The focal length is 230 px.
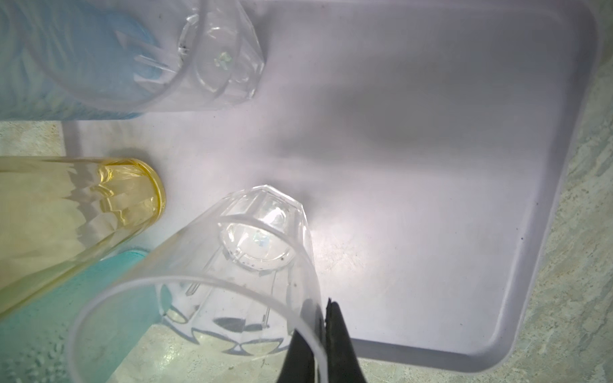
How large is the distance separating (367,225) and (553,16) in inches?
6.99

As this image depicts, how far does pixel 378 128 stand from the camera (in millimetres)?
165

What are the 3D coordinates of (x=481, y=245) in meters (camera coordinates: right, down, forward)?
(0.138, 0.040, 0.173)

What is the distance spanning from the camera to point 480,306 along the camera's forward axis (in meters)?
0.18

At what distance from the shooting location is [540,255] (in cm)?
15.7

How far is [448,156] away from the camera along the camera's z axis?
6.36 inches

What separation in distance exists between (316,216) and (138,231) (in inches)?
5.46

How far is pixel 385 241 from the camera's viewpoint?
183 millimetres

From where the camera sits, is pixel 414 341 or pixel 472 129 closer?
pixel 472 129

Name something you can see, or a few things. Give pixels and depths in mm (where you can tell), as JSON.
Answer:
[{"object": "small clear glass", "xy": [225, 56]}, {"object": "lilac tray", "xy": [441, 161], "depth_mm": 163}]

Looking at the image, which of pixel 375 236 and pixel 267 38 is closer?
pixel 267 38

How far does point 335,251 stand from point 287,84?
130 millimetres

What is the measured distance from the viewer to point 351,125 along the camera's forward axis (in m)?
0.17

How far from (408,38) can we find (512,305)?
210 millimetres

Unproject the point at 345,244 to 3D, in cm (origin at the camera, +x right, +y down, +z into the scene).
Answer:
(3.3, 4.1, 18.9)

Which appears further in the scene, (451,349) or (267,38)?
(451,349)

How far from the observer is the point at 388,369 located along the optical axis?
0.21 metres

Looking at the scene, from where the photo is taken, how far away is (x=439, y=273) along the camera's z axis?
0.599ft
